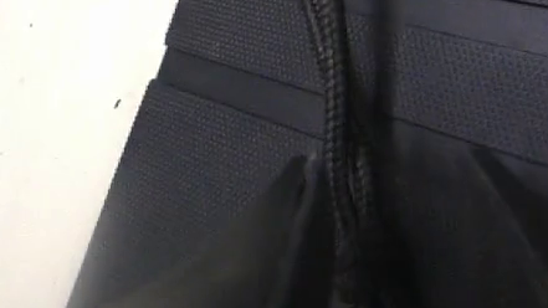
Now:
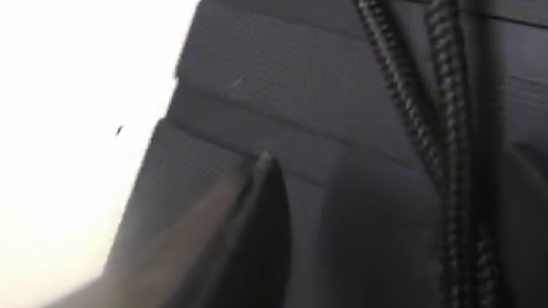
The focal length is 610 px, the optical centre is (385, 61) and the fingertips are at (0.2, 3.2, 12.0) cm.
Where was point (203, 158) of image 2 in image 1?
[187, 107]
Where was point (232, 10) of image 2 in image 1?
out of view
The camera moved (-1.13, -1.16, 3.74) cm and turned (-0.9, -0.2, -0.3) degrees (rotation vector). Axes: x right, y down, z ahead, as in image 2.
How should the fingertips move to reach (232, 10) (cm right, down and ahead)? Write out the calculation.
Match in image 1: out of view, so can't triangulate
Depth by eye ≈ 16.4 cm
Right of the camera = (x − centre x) × depth / focal length = (232 − 385) × 16.4 / 610 = -4.1 cm
Down from the camera = (y − centre y) × depth / focal length = (10 − 61) × 16.4 / 610 = -1.4 cm
Offset = (right, down, depth) − fingertips = (-4.1, -1.4, 16.4) − (0.2, 3.2, 12.0) = (-4.3, -4.6, 4.4) cm
Would the fingertips close on that exact spot? no
